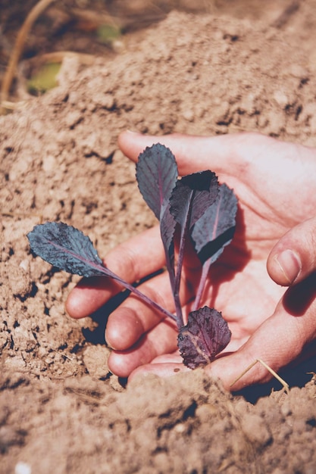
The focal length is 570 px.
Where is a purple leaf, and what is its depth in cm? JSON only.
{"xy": [188, 214], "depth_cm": 22.5}
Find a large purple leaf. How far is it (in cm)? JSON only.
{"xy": [77, 255], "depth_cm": 23.8}
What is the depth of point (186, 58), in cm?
29.1
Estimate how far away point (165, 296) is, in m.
0.262
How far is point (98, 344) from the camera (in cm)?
25.2
